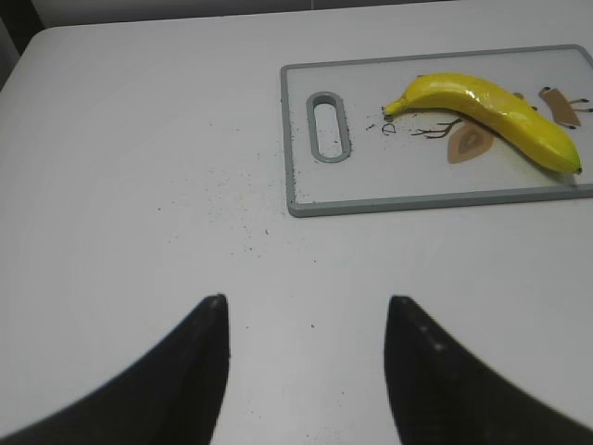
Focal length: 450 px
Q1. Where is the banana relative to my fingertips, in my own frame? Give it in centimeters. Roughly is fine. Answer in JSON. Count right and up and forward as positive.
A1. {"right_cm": 17, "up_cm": 2, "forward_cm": 37}

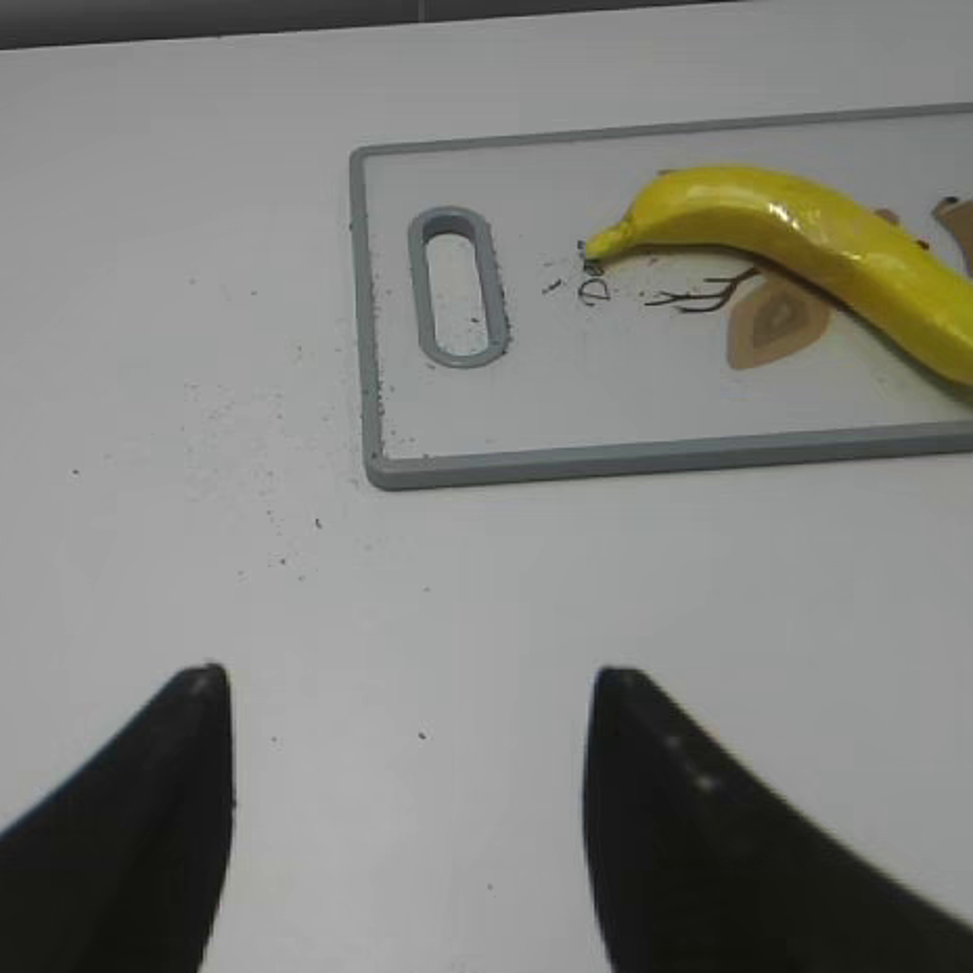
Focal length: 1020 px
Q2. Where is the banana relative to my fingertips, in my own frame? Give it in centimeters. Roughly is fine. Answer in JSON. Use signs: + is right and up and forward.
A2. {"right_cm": 17, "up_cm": 2, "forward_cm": 37}

